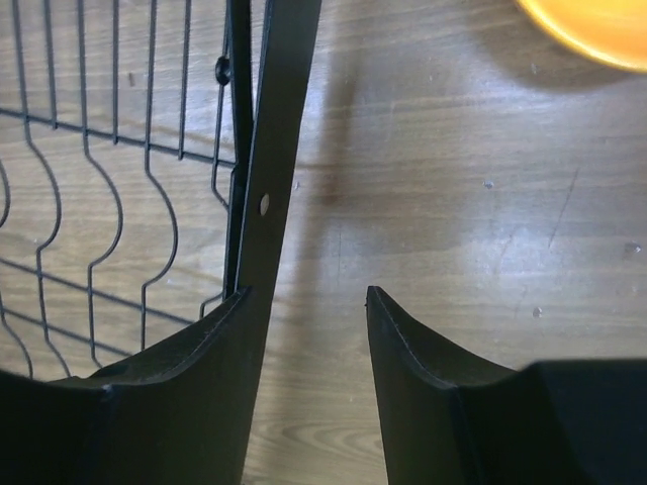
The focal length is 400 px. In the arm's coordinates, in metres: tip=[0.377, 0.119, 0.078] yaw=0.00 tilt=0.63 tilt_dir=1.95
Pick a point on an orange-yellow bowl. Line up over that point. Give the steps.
Orange-yellow bowl: at (605, 30)
Where the gripper would land: (345, 249)
Offset right in the picture ≈ 0.088 m
Offset up in the picture ≈ 0.087 m
Picture right, in the arm's axes = (cos(yaw), sin(yaw)) = (cos(0.00), sin(0.00)) = (1.000, 0.000)
Picture up, in the arm's axes = (-sin(yaw), cos(yaw)) = (0.000, 1.000)
Move = offset right × picture right + offset up × picture up = 0.088 × (1.000, 0.000) + 0.087 × (0.000, 1.000) = (0.088, 0.087) m
New position = tip + move = (0.377, 0.119) + (0.088, 0.087) = (0.465, 0.206) m
Length of the move = √(0.088² + 0.087²) = 0.124 m
Already lined up (within 0.02 m)? 0.124 ≥ 0.02, so no
